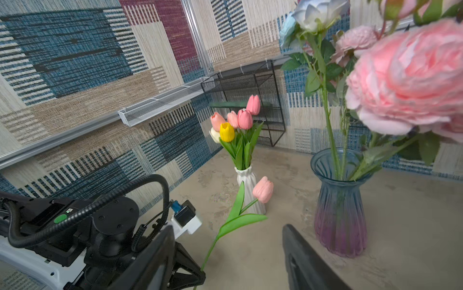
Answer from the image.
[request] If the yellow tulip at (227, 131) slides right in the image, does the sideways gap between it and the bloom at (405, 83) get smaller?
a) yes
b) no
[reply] a
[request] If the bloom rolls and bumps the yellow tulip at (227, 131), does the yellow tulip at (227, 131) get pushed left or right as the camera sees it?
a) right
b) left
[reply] b
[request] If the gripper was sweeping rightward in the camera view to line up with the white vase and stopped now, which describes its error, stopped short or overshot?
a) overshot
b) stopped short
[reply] b
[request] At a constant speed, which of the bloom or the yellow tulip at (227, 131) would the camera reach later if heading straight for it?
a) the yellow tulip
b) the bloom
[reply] a
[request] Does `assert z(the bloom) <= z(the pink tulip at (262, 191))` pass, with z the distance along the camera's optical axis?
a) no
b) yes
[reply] b
